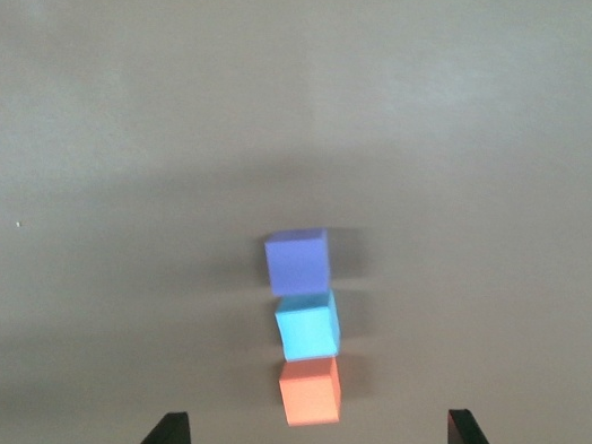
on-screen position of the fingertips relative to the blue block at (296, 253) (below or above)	below
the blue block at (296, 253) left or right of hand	left
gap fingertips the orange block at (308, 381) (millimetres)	365
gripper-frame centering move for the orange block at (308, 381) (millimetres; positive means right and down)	(-33, 126)
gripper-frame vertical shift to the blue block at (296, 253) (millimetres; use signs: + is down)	-29
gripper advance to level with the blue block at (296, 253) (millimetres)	311
